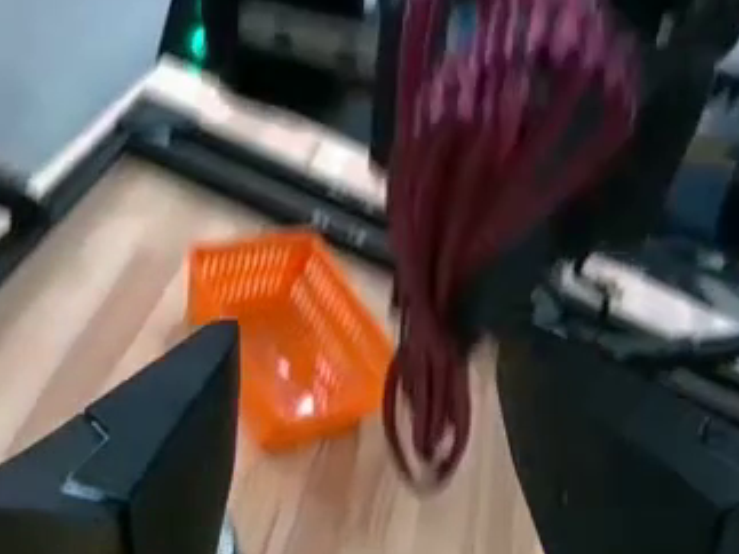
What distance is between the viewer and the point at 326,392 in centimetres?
54.7

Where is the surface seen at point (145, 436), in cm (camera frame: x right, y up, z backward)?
(-2.1, -1.5, -7.0)

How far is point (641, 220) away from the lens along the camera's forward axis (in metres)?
0.182

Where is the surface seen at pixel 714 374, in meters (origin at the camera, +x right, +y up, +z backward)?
(0.331, -0.092, -0.744)

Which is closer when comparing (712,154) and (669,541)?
(669,541)

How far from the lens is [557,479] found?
90 millimetres

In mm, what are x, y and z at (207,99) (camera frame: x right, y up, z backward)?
(-169, 184, -747)

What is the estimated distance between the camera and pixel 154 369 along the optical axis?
86 mm

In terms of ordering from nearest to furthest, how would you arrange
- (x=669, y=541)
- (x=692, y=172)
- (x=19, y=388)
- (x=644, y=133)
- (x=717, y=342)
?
(x=669, y=541) < (x=644, y=133) < (x=692, y=172) < (x=19, y=388) < (x=717, y=342)

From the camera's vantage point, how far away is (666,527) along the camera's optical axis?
0.068 m

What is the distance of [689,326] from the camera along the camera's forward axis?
781mm

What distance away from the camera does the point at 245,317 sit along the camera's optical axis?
1.879 feet

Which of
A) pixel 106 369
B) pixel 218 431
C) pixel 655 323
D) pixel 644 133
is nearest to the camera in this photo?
pixel 218 431

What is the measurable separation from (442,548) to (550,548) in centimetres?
43.2

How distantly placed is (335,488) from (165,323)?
6.63 inches

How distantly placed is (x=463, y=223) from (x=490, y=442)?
0.502 meters

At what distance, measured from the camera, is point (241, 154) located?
2.290ft

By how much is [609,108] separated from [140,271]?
508mm

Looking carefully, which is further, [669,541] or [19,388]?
[19,388]

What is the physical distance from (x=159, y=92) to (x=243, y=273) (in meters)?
0.272

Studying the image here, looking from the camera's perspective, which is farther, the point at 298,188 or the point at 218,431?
the point at 298,188

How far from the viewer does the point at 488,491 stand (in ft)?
1.808

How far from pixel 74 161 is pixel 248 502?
1.059ft
